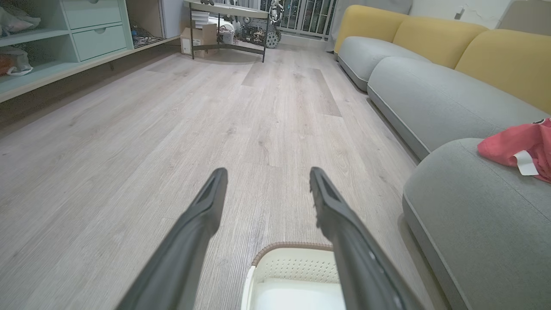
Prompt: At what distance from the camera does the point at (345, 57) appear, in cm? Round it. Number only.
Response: 243

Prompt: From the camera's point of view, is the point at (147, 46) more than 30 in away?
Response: Yes

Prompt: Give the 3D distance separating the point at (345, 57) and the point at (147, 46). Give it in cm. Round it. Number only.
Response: 200

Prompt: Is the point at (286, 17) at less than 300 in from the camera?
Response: Yes

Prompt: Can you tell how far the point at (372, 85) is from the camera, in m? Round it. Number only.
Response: 1.65

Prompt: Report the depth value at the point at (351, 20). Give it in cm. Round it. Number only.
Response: 263

